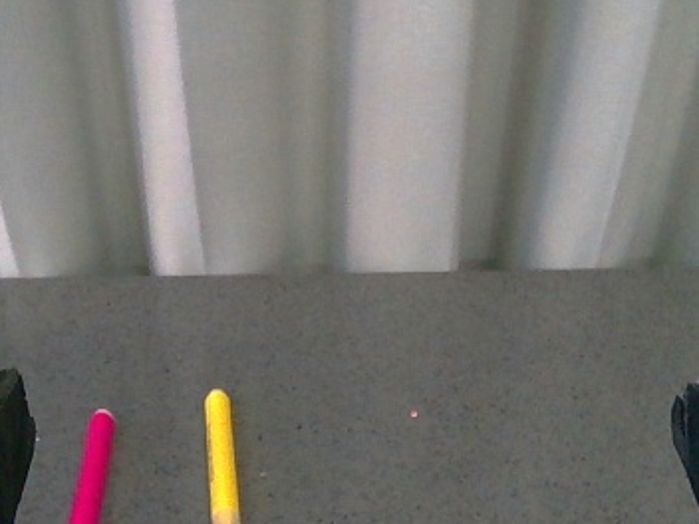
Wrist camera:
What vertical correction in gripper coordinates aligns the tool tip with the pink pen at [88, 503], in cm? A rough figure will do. 28 cm down
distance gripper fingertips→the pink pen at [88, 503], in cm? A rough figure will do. 38 cm
